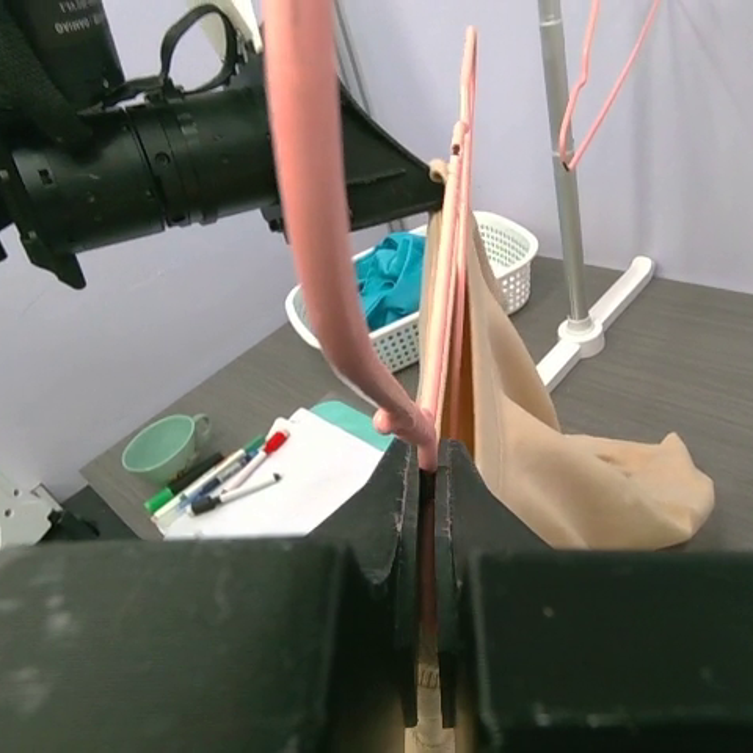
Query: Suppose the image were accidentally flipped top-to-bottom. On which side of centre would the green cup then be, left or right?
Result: left
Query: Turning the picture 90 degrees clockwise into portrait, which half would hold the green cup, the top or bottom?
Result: top
